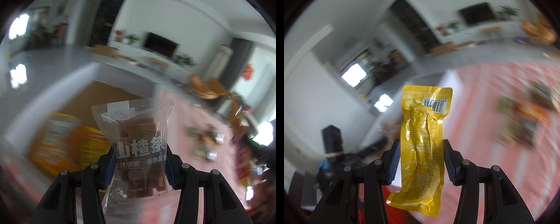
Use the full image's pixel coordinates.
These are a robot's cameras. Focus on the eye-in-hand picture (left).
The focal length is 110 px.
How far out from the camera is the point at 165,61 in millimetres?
2408

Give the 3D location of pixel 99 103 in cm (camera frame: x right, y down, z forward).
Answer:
(-13.9, -5.2, 35.4)

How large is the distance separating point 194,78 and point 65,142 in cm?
235.4

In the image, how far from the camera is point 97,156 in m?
0.218

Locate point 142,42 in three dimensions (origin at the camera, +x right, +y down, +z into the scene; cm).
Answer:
(7.6, -203.6, 232.9)

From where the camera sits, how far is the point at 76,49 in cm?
219.0

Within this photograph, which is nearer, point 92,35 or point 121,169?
point 121,169

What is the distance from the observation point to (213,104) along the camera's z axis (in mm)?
2318

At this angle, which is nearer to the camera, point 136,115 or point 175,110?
point 136,115

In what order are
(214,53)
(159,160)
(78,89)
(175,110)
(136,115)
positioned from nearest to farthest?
(159,160), (136,115), (78,89), (175,110), (214,53)

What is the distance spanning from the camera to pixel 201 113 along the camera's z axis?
638 millimetres

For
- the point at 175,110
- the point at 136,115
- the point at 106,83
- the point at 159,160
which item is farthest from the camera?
the point at 175,110

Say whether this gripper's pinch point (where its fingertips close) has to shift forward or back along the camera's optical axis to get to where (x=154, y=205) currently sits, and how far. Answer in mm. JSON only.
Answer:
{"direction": "forward", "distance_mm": 65}

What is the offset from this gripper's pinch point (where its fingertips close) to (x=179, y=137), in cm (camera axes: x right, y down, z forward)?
(16.0, 4.0, 26.5)

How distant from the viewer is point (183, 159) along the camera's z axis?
0.325m

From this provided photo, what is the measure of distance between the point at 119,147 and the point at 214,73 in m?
3.071

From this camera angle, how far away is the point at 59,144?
190mm

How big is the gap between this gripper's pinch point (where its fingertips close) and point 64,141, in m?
0.193

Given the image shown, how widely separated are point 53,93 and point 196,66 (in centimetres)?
318.2

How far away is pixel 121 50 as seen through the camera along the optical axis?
7.928 ft

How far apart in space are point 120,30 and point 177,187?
128.85 inches

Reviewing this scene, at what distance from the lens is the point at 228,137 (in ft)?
1.913

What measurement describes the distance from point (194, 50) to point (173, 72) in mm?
952

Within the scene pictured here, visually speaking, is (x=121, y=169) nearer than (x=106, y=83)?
Yes

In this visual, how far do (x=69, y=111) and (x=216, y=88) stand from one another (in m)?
2.601

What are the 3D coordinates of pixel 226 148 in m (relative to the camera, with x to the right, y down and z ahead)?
(0.533, 0.187, 0.473)

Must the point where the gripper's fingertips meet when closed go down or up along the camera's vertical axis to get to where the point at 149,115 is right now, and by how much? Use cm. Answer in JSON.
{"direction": "up", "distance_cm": 3.8}
